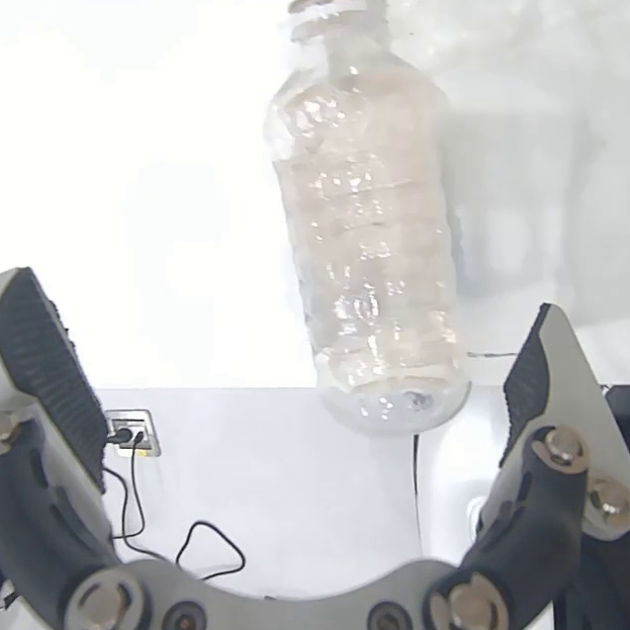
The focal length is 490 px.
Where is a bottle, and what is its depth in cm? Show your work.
Location: (365, 220)
Endpoints: (281, 202), (444, 187)
Size in pixels = √((444 − 281)² + (202 − 187)²) = 164 px
True size ≈ 6.3 cm
Distance = focal length × true size / size in pixels = 490 × 6.3 / 164 = 18.8 cm
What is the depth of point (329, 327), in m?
0.196
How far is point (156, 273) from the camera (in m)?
0.262
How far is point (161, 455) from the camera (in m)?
1.080
